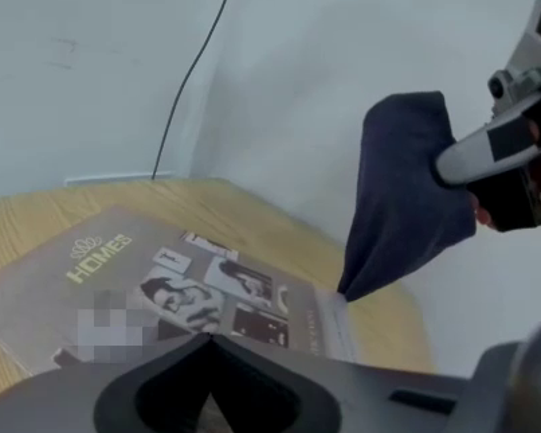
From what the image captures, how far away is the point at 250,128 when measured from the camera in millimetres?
553

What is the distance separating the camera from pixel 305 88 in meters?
0.473

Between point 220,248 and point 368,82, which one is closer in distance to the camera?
point 220,248

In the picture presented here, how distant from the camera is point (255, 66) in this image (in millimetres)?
504

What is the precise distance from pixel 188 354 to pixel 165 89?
570 millimetres

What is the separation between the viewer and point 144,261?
5.20 inches

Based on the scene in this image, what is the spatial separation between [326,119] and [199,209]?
0.360 m

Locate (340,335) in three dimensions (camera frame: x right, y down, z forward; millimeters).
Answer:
(67, 103, 168)

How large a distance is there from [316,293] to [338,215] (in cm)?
32.7

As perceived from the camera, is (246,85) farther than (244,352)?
Yes

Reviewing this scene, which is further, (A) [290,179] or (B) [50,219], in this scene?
(A) [290,179]

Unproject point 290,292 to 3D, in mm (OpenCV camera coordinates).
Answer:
(21, 71, 188)

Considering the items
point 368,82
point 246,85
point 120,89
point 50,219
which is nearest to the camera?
point 50,219

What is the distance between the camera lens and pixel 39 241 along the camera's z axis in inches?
4.65

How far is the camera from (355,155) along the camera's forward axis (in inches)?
18.21

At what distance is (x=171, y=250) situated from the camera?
0.520 ft

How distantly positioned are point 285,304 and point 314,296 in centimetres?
4.6

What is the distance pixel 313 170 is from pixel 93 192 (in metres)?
0.470

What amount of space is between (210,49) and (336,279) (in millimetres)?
619

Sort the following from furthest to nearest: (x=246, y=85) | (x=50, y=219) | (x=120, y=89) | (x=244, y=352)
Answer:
(x=246, y=85) > (x=120, y=89) > (x=50, y=219) > (x=244, y=352)

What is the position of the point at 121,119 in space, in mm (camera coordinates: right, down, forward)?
(-325, -240, 363)

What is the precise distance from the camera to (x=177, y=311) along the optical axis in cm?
11.7

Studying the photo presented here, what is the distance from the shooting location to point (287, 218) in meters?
0.518
